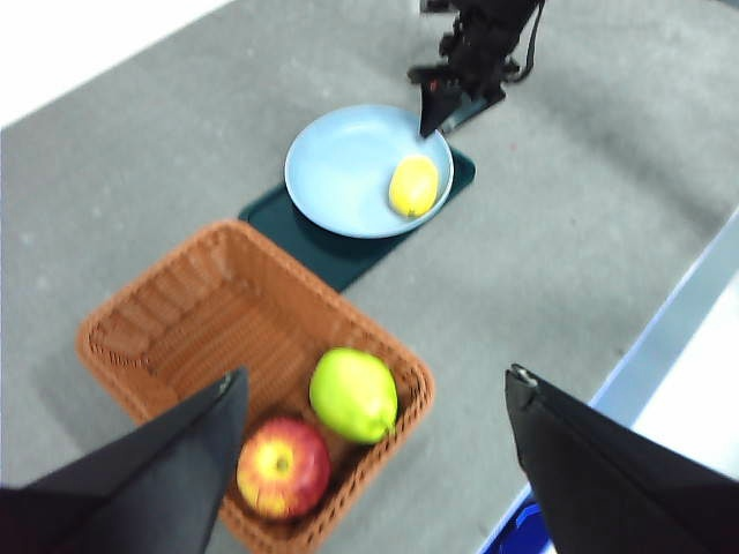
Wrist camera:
> Could a parallel gripper set to 0.1 metres close around the lemon located at [413, 184]? Answer yes or no.
yes
